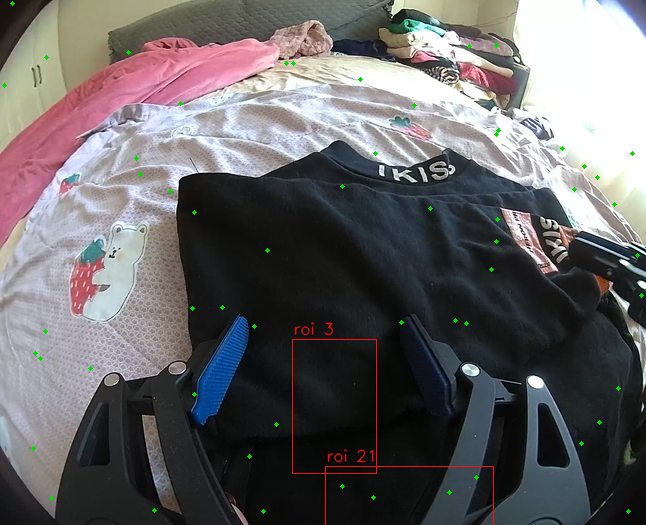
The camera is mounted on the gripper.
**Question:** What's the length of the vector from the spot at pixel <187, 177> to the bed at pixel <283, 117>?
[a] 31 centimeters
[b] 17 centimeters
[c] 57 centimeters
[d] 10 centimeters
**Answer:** [b] 17 centimeters

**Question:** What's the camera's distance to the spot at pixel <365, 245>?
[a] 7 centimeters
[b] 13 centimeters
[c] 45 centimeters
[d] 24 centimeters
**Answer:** [b] 13 centimeters

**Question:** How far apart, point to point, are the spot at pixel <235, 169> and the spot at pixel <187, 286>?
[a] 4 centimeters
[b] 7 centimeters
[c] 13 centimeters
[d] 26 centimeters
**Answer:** [c] 13 centimeters

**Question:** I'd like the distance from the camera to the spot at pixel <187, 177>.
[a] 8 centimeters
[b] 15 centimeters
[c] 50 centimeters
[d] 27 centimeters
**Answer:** [b] 15 centimeters

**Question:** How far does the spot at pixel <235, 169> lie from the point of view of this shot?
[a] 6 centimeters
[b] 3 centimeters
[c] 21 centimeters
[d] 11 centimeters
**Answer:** [c] 21 centimeters

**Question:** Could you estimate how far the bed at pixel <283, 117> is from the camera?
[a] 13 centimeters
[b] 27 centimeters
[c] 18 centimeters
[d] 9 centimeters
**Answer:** [b] 27 centimeters

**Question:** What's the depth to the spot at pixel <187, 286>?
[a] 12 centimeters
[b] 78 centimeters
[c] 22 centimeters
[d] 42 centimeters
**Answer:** [a] 12 centimeters

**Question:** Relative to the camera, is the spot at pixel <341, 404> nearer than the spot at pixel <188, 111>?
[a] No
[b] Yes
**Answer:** [b] Yes

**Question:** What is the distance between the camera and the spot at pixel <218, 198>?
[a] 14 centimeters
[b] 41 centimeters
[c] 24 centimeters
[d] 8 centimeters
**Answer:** [a] 14 centimeters

